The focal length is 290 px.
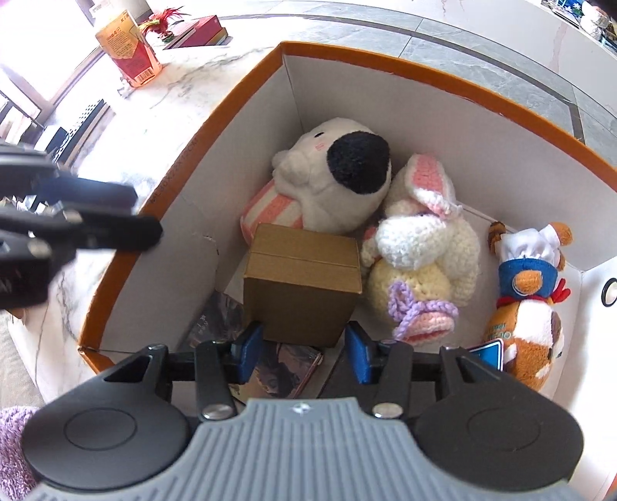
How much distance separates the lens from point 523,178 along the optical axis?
0.13 metres

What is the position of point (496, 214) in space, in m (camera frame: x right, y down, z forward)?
(0.141, -0.034, 0.178)

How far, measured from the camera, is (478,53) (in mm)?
770

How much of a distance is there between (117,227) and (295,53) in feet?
0.41

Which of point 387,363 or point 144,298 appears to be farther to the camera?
point 144,298

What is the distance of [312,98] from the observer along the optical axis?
155 mm

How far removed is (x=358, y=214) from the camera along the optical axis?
0.14 m

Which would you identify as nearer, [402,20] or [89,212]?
[89,212]

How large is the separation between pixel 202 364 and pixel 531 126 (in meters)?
0.17

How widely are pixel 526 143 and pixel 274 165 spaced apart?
14.7 centimetres

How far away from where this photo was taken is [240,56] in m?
0.30

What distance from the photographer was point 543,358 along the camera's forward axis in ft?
0.35

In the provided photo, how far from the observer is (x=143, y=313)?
132 mm

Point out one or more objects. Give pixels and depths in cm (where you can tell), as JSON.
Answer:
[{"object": "orange box", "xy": [184, 154]}, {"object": "small cardboard box", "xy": [300, 284], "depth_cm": 10.5}]

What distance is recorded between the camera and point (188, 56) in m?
0.34

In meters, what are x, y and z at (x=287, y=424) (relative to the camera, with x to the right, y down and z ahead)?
(-0.004, 0.033, 0.051)

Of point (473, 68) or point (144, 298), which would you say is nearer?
point (144, 298)
